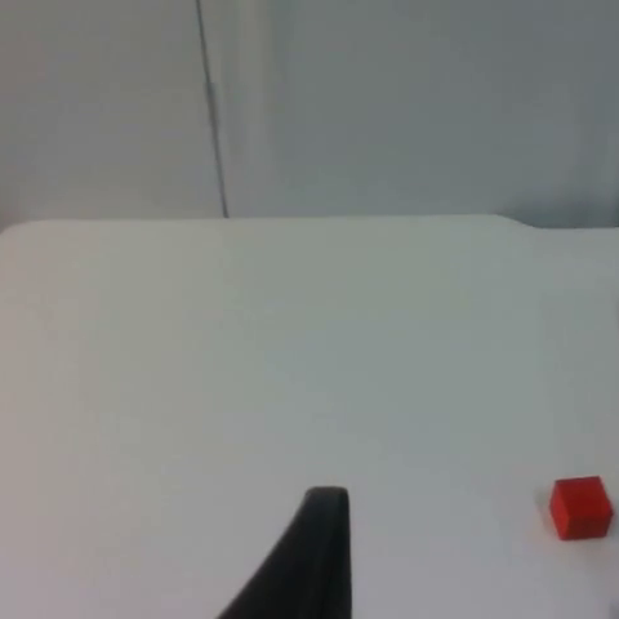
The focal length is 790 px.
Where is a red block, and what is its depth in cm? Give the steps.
Location: (580, 506)
Edge pixels: (578, 479), (584, 538)
Size in the image = √((584 - 578)² + (538 - 479)²) = 59 px
True size ≈ 3.7 cm
Distance = focal length · true size / size in the image = 790 · 3.7 / 59 = 49.5 cm
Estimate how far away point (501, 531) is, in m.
0.514
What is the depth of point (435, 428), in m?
0.579
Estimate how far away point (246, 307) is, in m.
0.679
